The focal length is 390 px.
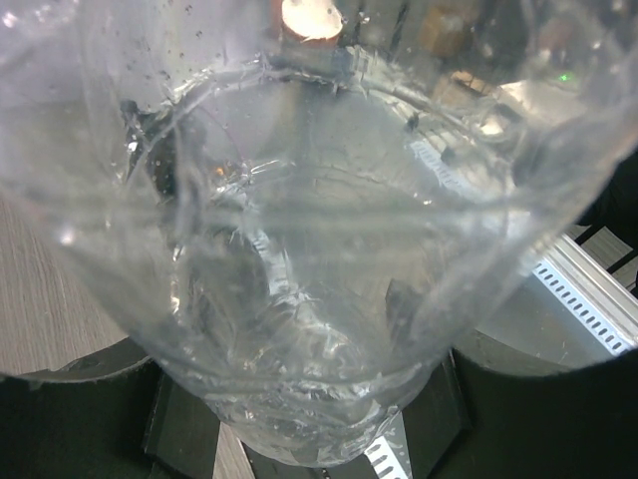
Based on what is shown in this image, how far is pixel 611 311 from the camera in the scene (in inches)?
21.88

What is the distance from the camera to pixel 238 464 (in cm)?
35.6

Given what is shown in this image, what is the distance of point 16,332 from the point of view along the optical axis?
1.293 feet

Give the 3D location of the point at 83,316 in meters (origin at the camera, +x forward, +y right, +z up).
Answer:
(0.417, -0.254, -0.081)

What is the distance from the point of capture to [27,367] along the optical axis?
0.373m

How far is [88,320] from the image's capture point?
16.33 inches

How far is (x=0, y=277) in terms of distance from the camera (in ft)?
1.404

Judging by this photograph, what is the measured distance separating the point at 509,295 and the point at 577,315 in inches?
3.93

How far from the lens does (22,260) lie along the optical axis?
446mm

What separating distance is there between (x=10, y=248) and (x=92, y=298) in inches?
4.85

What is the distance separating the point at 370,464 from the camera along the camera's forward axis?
374mm

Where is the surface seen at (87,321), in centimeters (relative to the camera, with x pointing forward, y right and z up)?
(41.5, -24.9, -8.6)

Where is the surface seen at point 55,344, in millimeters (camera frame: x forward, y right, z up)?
(393, -269, -105)

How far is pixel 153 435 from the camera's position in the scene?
0.264 ft

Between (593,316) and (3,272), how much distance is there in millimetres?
750
